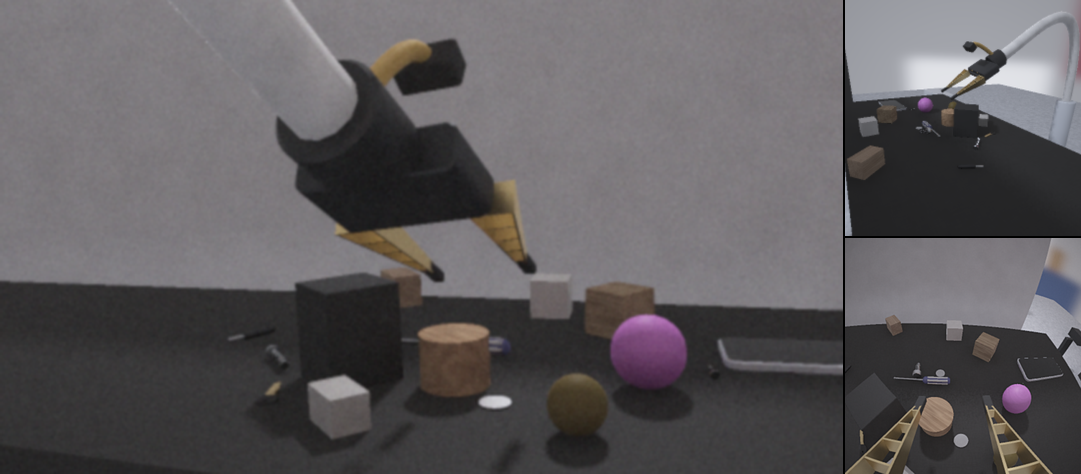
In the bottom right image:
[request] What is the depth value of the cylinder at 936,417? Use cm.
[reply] roughly 17.8 centimetres
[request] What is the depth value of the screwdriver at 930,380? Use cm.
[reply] roughly 25.5 centimetres
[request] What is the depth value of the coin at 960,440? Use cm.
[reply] roughly 19.1 centimetres
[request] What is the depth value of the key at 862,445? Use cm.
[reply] roughly 14.6 centimetres
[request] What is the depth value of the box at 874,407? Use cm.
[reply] roughly 13.4 centimetres
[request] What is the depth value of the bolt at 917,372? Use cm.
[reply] roughly 25.9 centimetres
